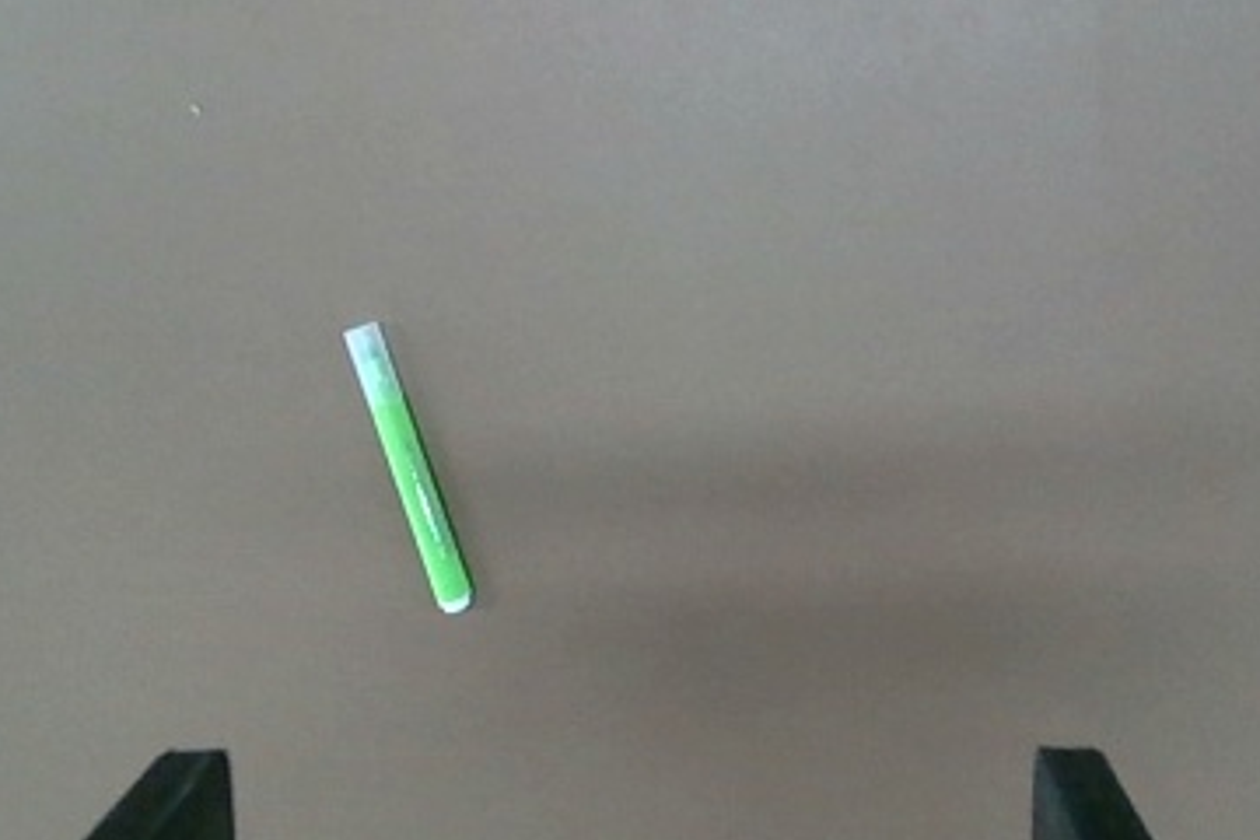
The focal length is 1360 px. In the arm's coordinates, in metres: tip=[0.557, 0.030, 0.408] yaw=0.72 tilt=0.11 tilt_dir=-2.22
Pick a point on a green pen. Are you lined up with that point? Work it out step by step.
Green pen: at (372, 358)
Going straight down, the gripper lands at: (803, 307)
Error right in the image ≈ -0.186 m
Error up in the image ≈ -0.022 m
Image right, in the arm's axes = (cos(yaw), sin(yaw)) = (cos(0.72), sin(0.72)) = (0.752, 0.659)
Image up, in the arm's axes = (-sin(yaw), cos(yaw)) = (-0.659, 0.752)
Move = error right × image right + error up × image up = -0.186 × (0.752, 0.659) + (-0.022) × (-0.659, 0.752) = (-0.125, -0.139) m
Target = tip + move = (0.557, 0.030) + (-0.125, -0.139) = (0.432, -0.109) m
Length of the move = √((-0.125)² + (-0.139)²) = 0.187 m
Lined up (within 0.02 m)? 0.187 ≥ 0.02, so no
